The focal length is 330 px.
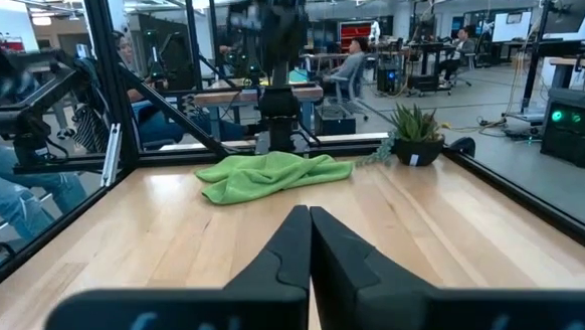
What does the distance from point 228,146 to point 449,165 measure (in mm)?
484

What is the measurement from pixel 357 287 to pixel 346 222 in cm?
42.0

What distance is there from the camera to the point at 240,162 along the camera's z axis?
2.269 feet

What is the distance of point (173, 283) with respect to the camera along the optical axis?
365 mm

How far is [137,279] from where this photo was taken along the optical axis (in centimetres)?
37.4

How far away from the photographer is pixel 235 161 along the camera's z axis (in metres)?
0.70

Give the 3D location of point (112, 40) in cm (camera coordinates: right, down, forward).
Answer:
(-37.6, -25.9, 66.9)

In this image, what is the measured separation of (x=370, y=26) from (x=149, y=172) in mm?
4746

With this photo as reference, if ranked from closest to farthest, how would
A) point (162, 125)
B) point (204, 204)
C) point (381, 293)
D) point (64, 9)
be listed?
point (381, 293), point (204, 204), point (162, 125), point (64, 9)

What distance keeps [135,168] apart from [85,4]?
35.1cm

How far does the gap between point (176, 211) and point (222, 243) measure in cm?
14.0

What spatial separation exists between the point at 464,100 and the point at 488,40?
2.884 feet

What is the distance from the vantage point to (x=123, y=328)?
3.6cm

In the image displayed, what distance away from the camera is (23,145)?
723mm

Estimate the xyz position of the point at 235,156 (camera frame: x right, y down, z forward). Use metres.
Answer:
(-0.128, -0.019, 0.732)

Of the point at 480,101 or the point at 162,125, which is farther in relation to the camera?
the point at 480,101

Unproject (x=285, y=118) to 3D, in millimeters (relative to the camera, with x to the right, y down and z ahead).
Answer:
(-15, -104, 736)

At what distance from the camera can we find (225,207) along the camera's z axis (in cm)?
54.1

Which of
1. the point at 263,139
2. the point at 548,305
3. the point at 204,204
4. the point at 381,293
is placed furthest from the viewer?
the point at 263,139

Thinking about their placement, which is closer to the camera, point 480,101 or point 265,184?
point 265,184

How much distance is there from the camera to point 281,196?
569mm

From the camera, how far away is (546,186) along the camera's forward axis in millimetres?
2537

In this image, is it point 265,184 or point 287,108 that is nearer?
point 265,184
